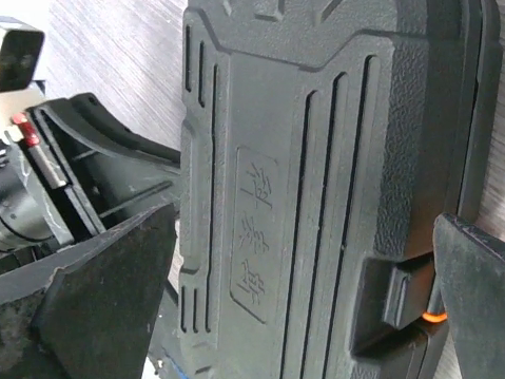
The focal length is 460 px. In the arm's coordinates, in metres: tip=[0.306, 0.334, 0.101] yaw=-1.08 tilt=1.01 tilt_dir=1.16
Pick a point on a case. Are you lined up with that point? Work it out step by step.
Case: at (344, 51)
Spot straight below the gripper: (341, 207)
Gap right in the image: about 0.001 m
Gap up in the image: about 0.054 m
Image right, in the arm's axes = (cos(yaw), sin(yaw)) = (cos(-1.08), sin(-1.08)) = (0.471, -0.882)
Image up, in the arm's axes = (-sin(yaw), cos(yaw)) = (0.882, 0.471)
Move = gap right * image right + gap up * image up = 0.001 * (0.471, -0.882) + 0.054 * (0.882, 0.471) = (0.048, 0.025) m
Target = tip + move = (0.306, 0.334) + (0.048, 0.025) = (0.354, 0.359) m
Length of the move = sqrt(0.048^2 + 0.025^2) = 0.054 m
Lined up (within 0.02 m)? 0.054 >= 0.02, so no
